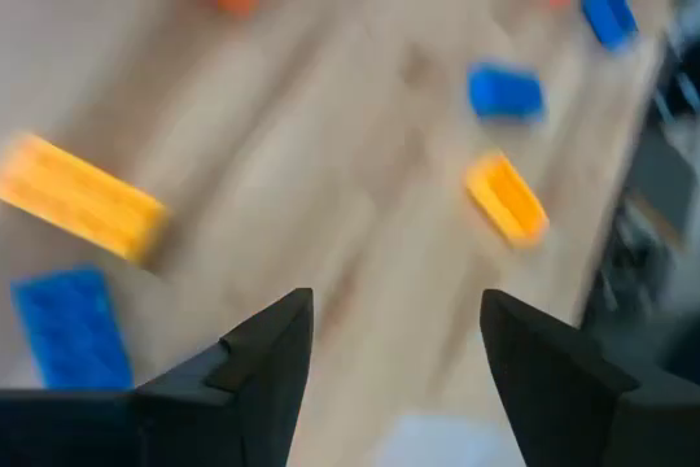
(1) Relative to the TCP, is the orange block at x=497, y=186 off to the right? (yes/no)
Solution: Yes.
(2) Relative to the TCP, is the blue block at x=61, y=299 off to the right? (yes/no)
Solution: No.
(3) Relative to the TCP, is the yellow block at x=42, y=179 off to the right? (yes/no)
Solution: No.
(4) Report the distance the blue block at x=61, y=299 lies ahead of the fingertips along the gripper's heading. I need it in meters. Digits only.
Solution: 0.075
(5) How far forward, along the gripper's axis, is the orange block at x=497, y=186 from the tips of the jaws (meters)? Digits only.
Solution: 0.224
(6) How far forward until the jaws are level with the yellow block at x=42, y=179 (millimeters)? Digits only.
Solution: 88
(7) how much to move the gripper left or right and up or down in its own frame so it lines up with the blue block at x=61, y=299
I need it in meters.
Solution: left by 0.152, then down by 0.038
